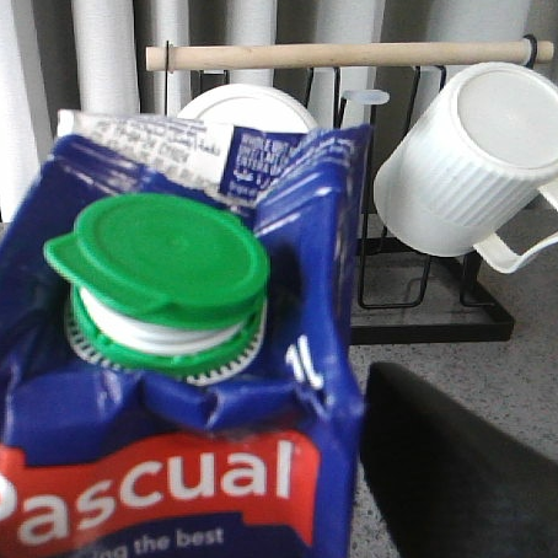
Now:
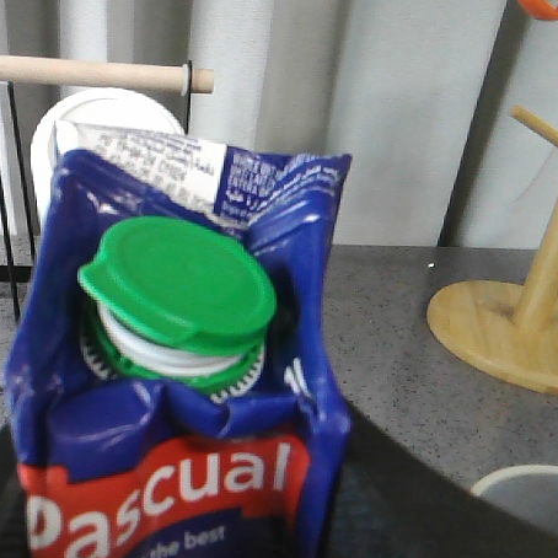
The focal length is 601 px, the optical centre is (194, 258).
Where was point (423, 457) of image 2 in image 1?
out of view
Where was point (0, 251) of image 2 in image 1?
hidden
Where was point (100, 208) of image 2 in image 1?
moved
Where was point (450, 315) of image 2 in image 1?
out of view
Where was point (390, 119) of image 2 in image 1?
out of view
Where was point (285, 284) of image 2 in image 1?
on the gripper
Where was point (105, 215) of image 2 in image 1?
moved
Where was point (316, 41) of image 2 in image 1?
[551, 16]
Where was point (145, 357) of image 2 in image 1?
moved
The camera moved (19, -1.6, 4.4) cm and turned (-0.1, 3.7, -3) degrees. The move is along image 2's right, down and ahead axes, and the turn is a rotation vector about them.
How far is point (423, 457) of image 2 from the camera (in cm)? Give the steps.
In image 1: out of view, so can't triangulate
Depth ≈ 33.1 cm
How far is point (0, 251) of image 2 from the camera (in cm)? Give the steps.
In image 1: hidden, so can't triangulate
Depth ≈ 49.3 cm
